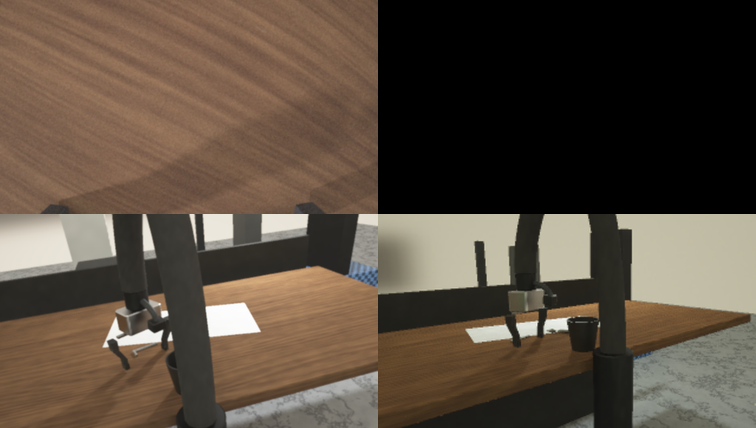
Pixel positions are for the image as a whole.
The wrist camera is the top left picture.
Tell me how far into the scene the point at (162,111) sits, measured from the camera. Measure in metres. In this image, the depth of the point at (162,111) is roughly 0.107 metres.
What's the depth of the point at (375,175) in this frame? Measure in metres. The range from the camera to the point at (375,175) is 0.118 metres.
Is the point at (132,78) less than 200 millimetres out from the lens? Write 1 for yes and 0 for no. 1
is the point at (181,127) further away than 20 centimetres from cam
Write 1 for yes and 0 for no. 0
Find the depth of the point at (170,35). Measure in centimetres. The distance from the camera to the point at (170,35) is 10.4 centimetres.
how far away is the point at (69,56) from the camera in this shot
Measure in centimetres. In this image, the depth of the point at (69,56) is roughly 10.2 centimetres.
